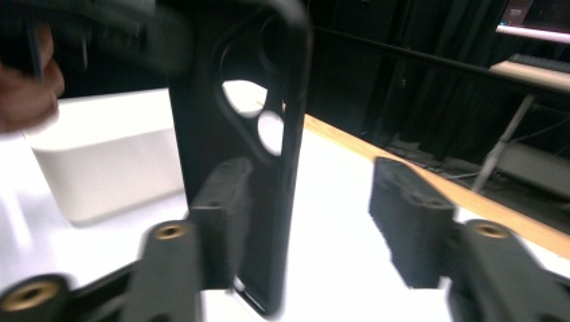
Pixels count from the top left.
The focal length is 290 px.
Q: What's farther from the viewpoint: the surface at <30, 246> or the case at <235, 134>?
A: It's the surface at <30, 246>.
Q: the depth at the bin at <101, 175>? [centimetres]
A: The bin at <101, 175> sits about 28 centimetres away.
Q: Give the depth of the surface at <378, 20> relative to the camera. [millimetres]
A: It's about 1480 millimetres away.
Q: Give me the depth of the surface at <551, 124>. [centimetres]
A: Estimated at 138 centimetres.
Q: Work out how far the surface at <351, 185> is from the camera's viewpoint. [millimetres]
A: Close to 415 millimetres.
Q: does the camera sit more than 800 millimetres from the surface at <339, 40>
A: Yep
